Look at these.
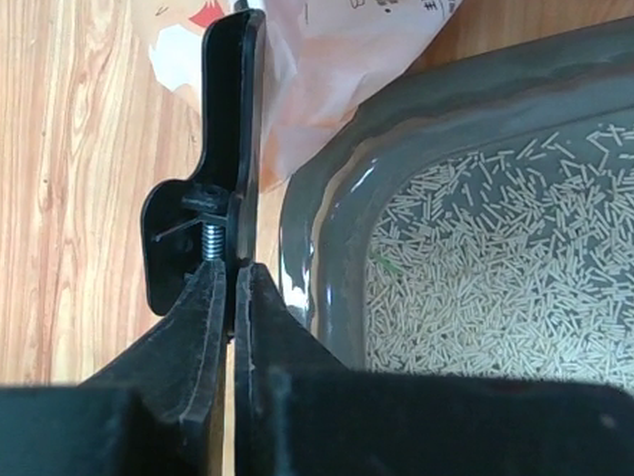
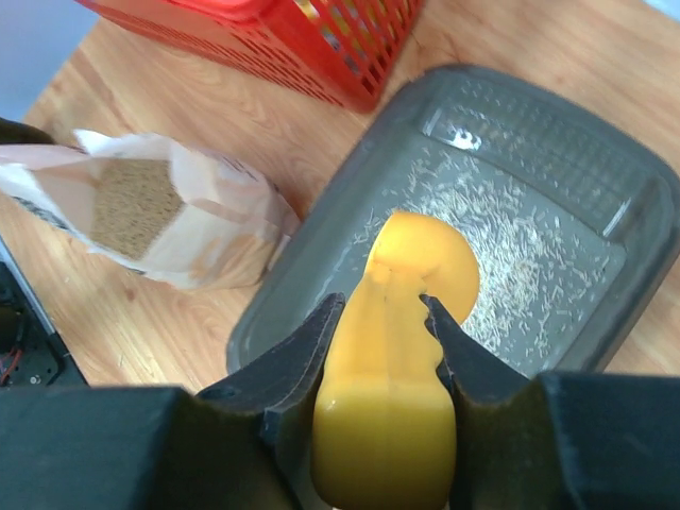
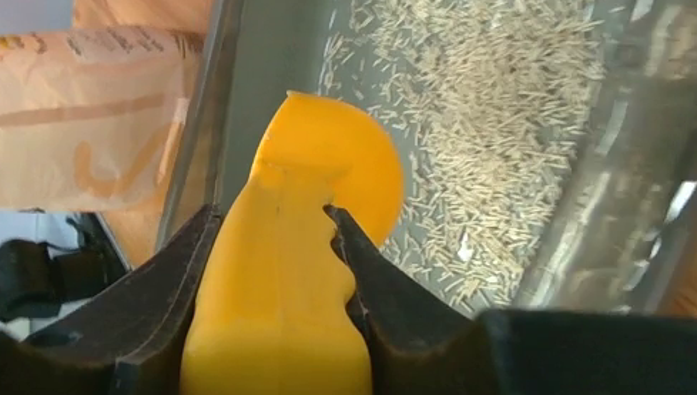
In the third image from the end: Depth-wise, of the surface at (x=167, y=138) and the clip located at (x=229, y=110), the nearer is the clip located at (x=229, y=110).
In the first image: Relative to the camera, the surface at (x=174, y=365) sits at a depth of 9 cm.
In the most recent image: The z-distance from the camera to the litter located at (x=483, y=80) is 31 cm.
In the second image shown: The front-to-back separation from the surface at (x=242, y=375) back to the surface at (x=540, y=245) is 31 cm.
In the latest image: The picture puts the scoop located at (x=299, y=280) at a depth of 9 cm.
